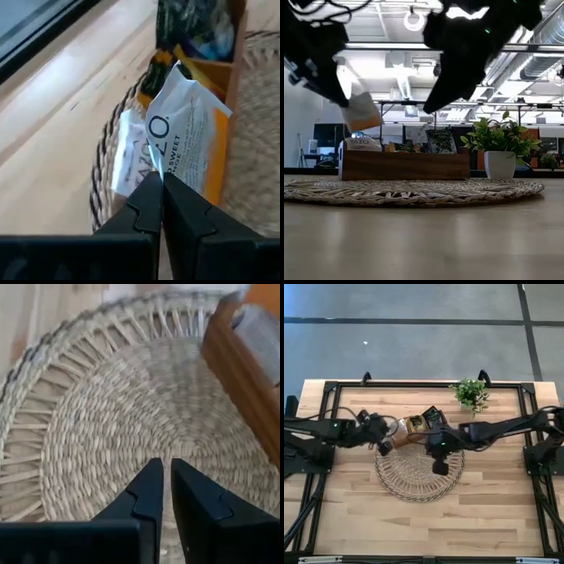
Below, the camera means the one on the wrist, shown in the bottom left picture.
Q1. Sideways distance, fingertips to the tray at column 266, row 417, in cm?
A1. right by 8.4 centimetres

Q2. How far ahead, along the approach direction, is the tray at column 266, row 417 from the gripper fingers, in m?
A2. 0.089 metres

